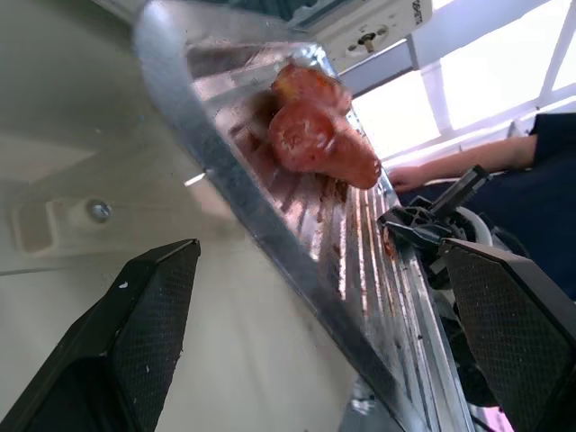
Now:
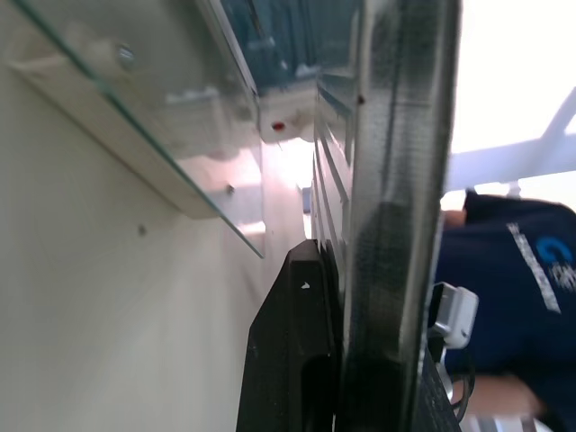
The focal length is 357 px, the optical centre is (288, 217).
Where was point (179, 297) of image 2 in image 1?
[238, 308]
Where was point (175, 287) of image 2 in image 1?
[233, 303]
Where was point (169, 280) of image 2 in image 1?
[225, 301]
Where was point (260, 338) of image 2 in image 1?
on the gripper
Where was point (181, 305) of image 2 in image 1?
[242, 313]
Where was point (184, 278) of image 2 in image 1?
[237, 290]
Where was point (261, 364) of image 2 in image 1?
on the gripper
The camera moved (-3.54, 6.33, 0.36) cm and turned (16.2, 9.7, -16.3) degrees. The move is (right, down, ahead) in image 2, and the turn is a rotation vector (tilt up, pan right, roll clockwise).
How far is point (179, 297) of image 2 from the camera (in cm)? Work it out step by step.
Match in image 1: (238, 308)
Lens distortion: small
Without the rotation = (238, 308) rotated by (-16.2, -9.7, 16.3) degrees = (121, 402)
Disparity in y = 402 - 297 = 105 px
Pixels from centre = 402 - 217 = 185 px
Depth = (focal length * move down - pixels from centre * move ahead) / disparity = (357 * 6.33 - 185 * 0.36) / 105 = (2259.81 - 66.6) / 105 = 2193.21 / 105 = 20.9 cm
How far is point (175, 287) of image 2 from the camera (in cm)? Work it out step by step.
Match in image 1: (233, 303)
Lens distortion: small
Without the rotation = (233, 303) rotated by (-16.2, -9.7, 16.3) degrees = (117, 395)
Disparity in y = 395 - 287 = 108 px
Pixels from centre = 395 - 217 = 178 px
Depth = (focal length * move down - pixels from centre * move ahead) / disparity = (357 * 6.33 - 178 * 0.36) / 108 = (2259.81 - 64.08) / 108 = 2195.73 / 108 = 20.3 cm
